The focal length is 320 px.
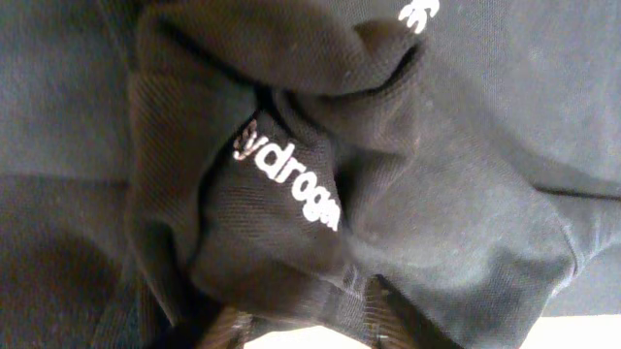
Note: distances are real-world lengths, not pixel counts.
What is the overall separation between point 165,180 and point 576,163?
0.204 metres

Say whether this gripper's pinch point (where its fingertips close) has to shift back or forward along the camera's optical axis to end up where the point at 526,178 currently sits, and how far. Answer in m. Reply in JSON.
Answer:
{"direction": "forward", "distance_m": 0.067}

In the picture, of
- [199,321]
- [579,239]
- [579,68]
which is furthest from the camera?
[579,239]

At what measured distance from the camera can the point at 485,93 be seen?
0.471 feet

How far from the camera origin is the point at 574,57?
15.1 cm

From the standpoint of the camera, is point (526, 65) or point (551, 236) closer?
point (526, 65)

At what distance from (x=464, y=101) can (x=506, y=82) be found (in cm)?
2.6

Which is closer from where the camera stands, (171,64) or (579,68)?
(171,64)

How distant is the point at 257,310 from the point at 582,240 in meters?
0.187

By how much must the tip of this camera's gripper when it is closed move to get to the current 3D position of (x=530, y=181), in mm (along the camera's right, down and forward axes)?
(115, -30, 68)

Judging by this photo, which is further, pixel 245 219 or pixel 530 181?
pixel 530 181

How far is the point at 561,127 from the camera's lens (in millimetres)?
162

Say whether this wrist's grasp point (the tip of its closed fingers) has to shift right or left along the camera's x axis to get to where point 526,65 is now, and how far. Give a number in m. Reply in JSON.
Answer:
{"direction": "right", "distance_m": 0.102}

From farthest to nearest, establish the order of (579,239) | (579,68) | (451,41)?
(579,239), (579,68), (451,41)

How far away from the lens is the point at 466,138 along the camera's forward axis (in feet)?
0.464

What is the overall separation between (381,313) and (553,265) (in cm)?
15.4

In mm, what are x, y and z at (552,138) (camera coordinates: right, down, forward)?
(126, -19, 163)

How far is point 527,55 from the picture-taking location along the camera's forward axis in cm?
14.5

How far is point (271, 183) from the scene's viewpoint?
96mm

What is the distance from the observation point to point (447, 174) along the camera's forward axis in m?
0.139

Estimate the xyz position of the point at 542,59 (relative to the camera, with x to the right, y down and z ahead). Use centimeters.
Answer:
(10.9, -5.5, 14.8)

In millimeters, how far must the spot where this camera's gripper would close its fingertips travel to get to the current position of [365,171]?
44

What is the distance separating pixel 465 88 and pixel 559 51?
0.178 feet

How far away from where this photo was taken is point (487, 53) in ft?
0.454

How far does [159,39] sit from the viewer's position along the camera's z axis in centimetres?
7.9

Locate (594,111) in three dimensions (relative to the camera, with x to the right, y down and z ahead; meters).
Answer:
(0.149, -0.033, 0.164)

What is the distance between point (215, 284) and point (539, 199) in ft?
0.538
